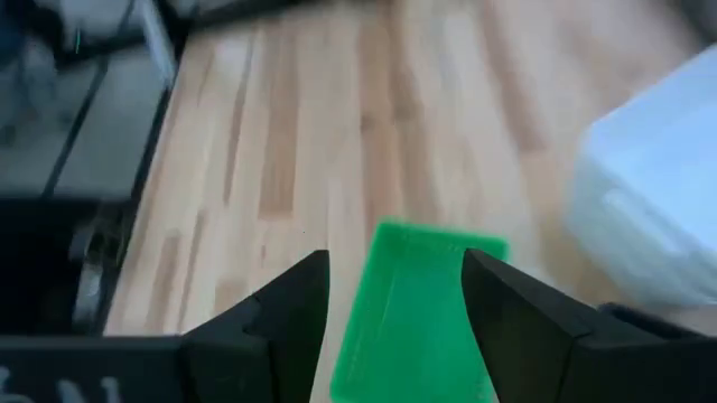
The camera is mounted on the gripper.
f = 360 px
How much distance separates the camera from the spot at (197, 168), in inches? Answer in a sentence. The spot at (197, 168) sits 19.2 in from the camera.
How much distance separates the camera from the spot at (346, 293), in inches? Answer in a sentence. The spot at (346, 293) sits 14.2 in from the camera.
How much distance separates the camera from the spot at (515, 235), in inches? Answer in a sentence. The spot at (515, 235) sits 13.6 in from the camera.
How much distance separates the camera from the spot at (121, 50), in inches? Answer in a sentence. The spot at (121, 50) sits 23.2 in from the camera.
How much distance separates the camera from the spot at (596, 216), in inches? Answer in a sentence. The spot at (596, 216) sits 11.7 in from the camera.
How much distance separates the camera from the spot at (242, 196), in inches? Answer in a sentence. The spot at (242, 196) sits 17.6 in from the camera.
